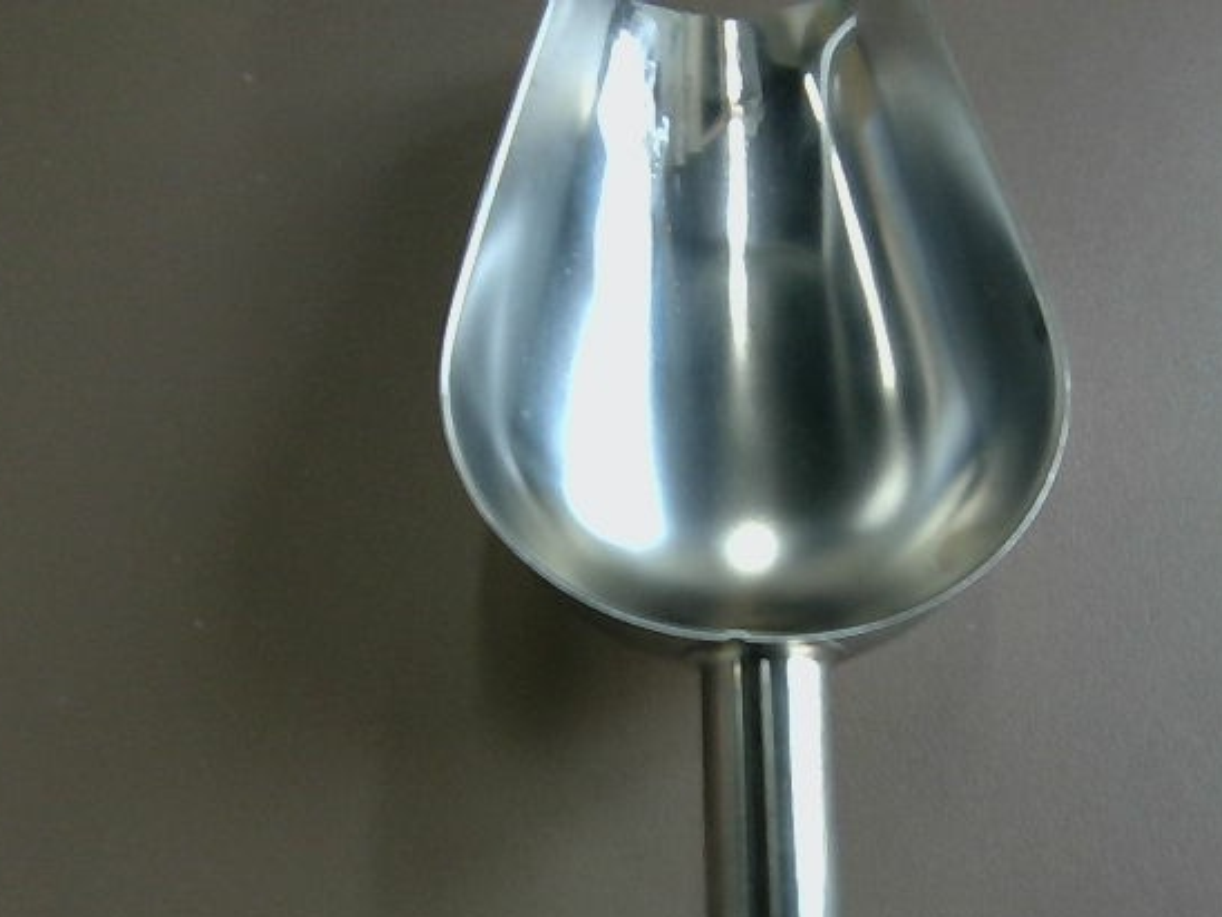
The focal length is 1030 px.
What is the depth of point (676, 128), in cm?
20.1
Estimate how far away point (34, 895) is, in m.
0.18
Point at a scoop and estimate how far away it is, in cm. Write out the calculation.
Location: (757, 367)
Endpoints: (500, 535), (1017, 535)
Size in the image = 1017 - 500 = 517 px
Actual size: about 8.7 cm
Distance = focal length * actual size / size in the image = 1030 * 8.7 / 517 = 17.3 cm
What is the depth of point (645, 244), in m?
0.20
